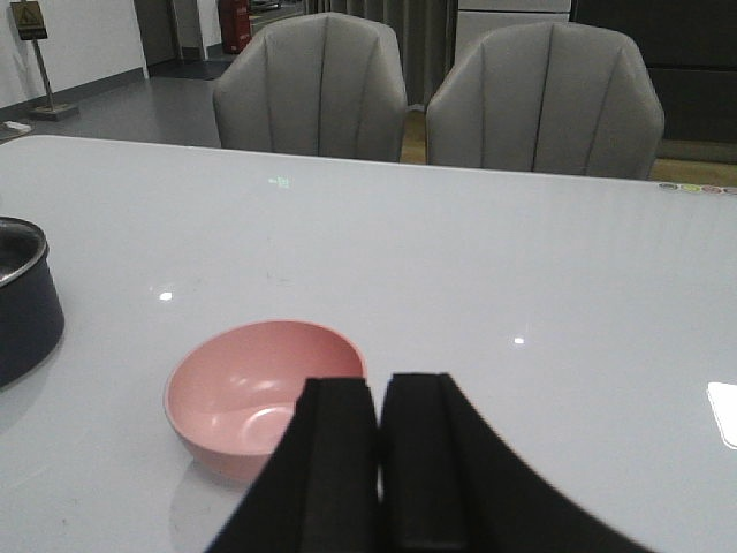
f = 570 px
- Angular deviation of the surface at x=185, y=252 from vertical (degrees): 90
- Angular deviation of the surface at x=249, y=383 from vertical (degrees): 41
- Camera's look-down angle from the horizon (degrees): 31
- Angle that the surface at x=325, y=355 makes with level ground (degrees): 65
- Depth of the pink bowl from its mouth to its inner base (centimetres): 4.8
